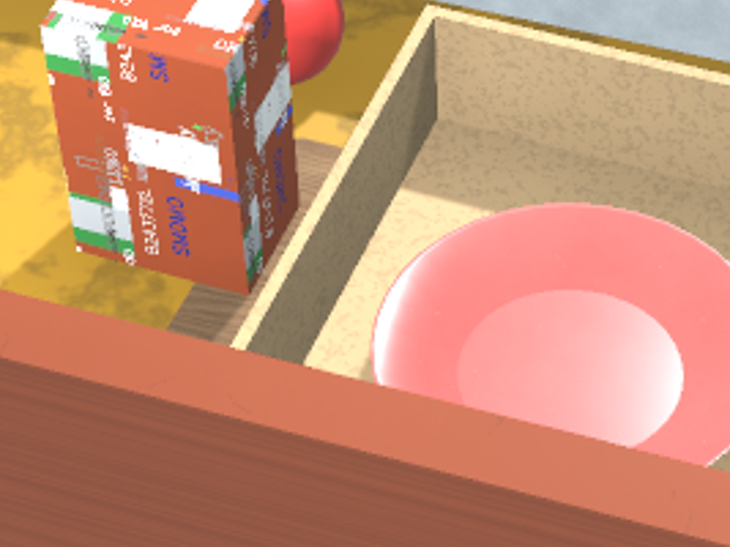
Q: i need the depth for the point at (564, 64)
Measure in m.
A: approx. 1.40 metres
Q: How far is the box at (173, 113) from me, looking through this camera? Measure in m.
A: approx. 1.31 metres
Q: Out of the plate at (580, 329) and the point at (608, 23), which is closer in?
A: the plate at (580, 329)
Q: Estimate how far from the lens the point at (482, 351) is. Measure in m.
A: approx. 1.34 metres
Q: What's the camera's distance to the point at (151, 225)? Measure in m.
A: approx. 1.37 metres
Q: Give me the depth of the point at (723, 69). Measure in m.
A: approx. 1.48 metres
